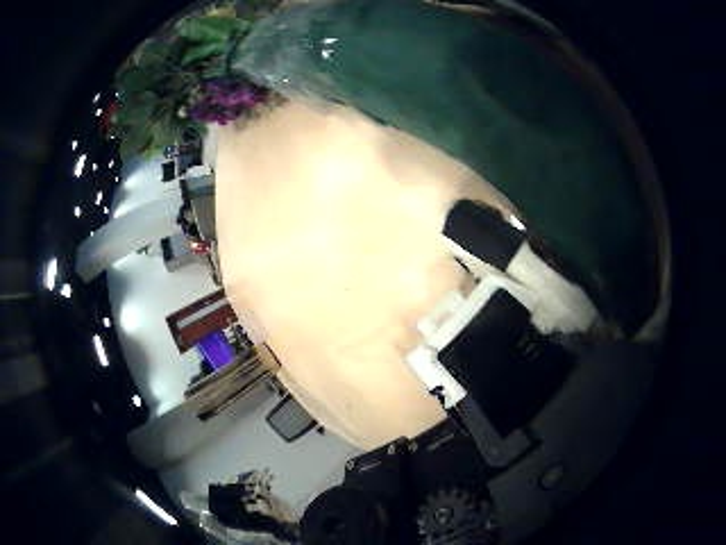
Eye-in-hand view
**How far does the camera sit from point [246, 257]? Tell me briefly.**
Looks like 244 millimetres.

**How far does the camera sit from point [393, 241]? Tell me briefly.**
Looks like 84 millimetres.

**How far does the camera sit from point [343, 237]? Tell me briefly.**
Looks like 103 millimetres.

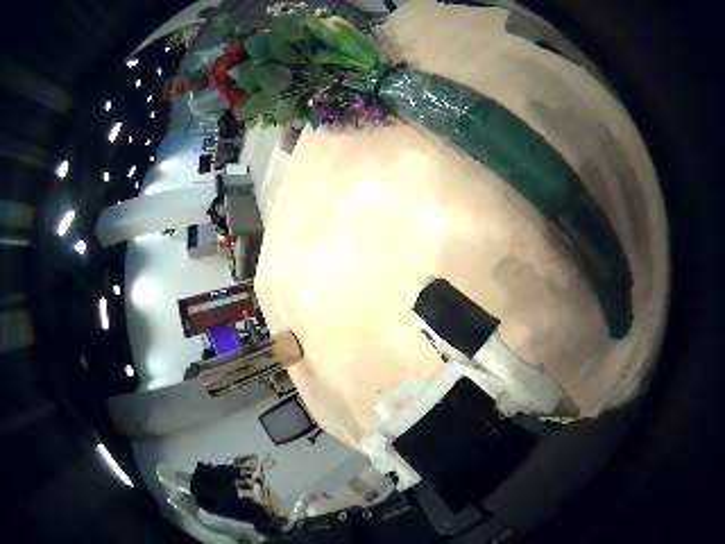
**How far does the camera sit from point [304, 350]? Tell me briefly.**
Looks like 438 millimetres.

**How far does the camera sit from point [438, 209]? Tell me briefly.**
Looks like 140 millimetres.

**How far does the camera sit from point [397, 223]? Tell me briefly.**
Looks like 173 millimetres.

